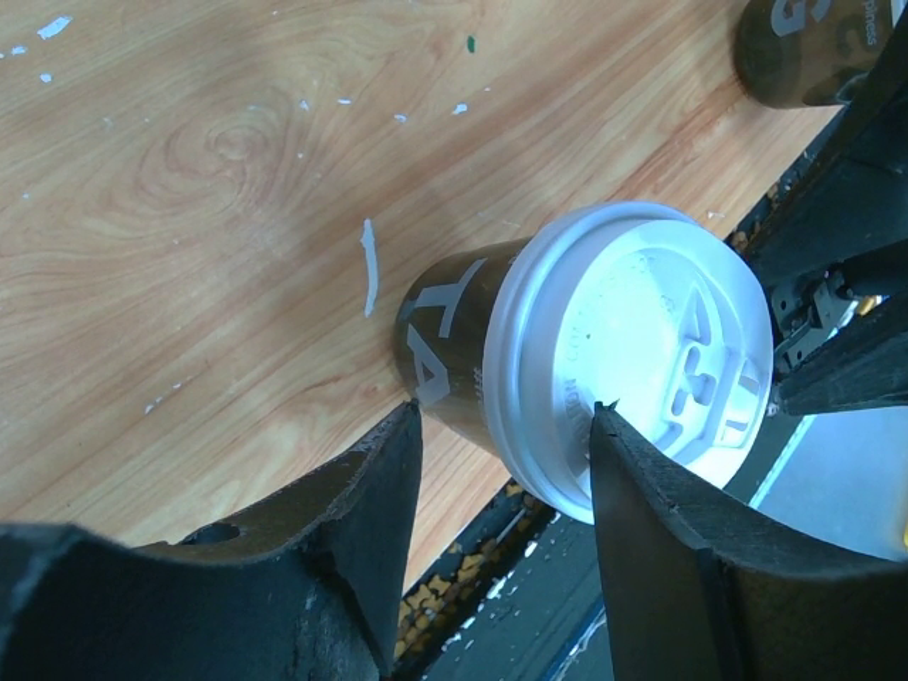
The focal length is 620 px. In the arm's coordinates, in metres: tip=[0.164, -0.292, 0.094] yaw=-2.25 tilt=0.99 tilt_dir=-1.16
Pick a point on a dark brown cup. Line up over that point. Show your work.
Dark brown cup: at (443, 319)
Where the gripper would land: (504, 418)
Error right in the image ≈ 0.007 m (measured in the arm's xy plane; from this camera angle, the point appears left of the landing spot)
Error up in the image ≈ 0.023 m
Image right, in the arm's axes = (cos(yaw), sin(yaw)) = (cos(-2.25), sin(-2.25)) = (-0.628, -0.778)
Image up, in the arm's axes = (-sin(yaw), cos(yaw)) = (0.778, -0.628)
Move = error right · image right + error up · image up = 0.007 · (-0.628, -0.778) + 0.023 · (0.778, -0.628) = (0.013, -0.020) m
Target = tip + move = (0.164, -0.292) + (0.013, -0.020) = (0.177, -0.312) m
Length of the move = √(0.013² + (-0.020)²) = 0.024 m
Lined up before the move (within 0.02 m)? 0.024 ≥ 0.02, so no
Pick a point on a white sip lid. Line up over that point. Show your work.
White sip lid: at (630, 318)
Where the gripper would land: (504, 418)
Error right in the image ≈ 0.028 m
Error up in the image ≈ 0.025 m
Image right, in the arm's axes = (cos(yaw), sin(yaw)) = (cos(-2.25), sin(-2.25)) = (-0.628, -0.778)
Image up, in the arm's axes = (-sin(yaw), cos(yaw)) = (0.778, -0.628)
Move = error right · image right + error up · image up = 0.028 · (-0.628, -0.778) + 0.025 · (0.778, -0.628) = (0.002, -0.037) m
Target = tip + move = (0.164, -0.292) + (0.002, -0.037) = (0.166, -0.329) m
Length of the move = √(0.002² + (-0.037)²) = 0.037 m
Lined up before the move (within 0.02 m)? 0.037 ≥ 0.02, so no
